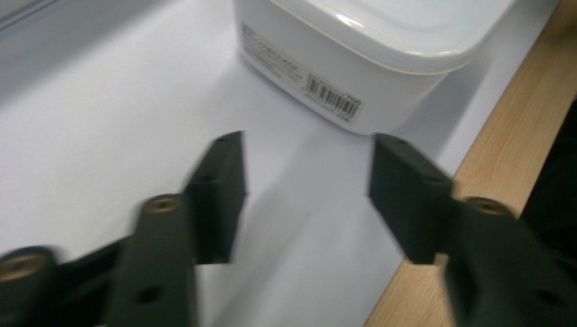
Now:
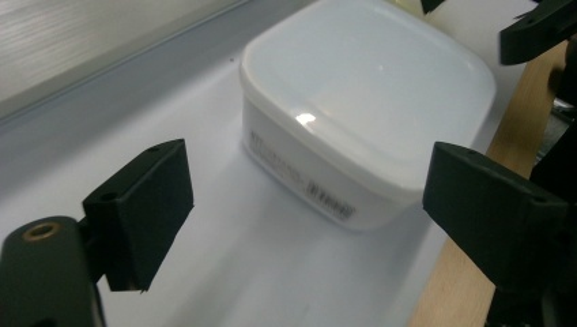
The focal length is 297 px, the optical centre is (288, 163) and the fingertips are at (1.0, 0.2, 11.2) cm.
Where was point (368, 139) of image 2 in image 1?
[372, 4]
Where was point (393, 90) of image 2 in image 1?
out of view
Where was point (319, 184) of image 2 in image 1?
[318, 76]
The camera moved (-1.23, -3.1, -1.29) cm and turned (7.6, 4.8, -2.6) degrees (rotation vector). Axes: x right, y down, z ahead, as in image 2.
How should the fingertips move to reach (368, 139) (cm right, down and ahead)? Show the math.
Same point in image 1: (372, 4)
Lens distortion: small
Corrected for the turn = (372, 4) rotated by (-7.6, -4.8, 2.6) degrees = (347, 57)
Shift in y = 57 - 139 = -82 px
Pixels from centre = 57 - 163 = -106 px
Depth = (focal length * move down - pixels from centre * move ahead) / shift = (297 * (-3.1) - (-106) * (-1.29)) / (-82) = (-920.7 - 136.74) / (-82) = -1057.44 / (-82) = 12.9 cm
Right of the camera = (x - centre x) * depth / focal length = (368 - 288) * 12.9 / 297 = 3.5 cm
Down from the camera = (y - centre y) * depth / focal length = (139 - 163) * 12.9 / 297 = -1.0 cm
Offset = (right, down, depth) - fingertips = (3.5, -1.0, 12.9) - (1.0, 0.2, 11.2) = (2.5, -1.2, 1.7) cm
Between the fingers? no
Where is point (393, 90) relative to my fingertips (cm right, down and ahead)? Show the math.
Same point in image 1: out of view, so can't triangulate
Depth by eye ≈ 14.6 cm
Right of the camera = (x - centre x) * depth / focal length = (393 - 288) * 14.6 / 297 = 5.2 cm
Down from the camera = (y - centre y) * depth / focal length = (90 - 163) * 14.6 / 297 = -3.6 cm
Offset = (right, down, depth) - fingertips = (5.2, -3.6, 14.6) - (1.0, 0.2, 11.2) = (4.2, -3.8, 3.4) cm
Between the fingers? no
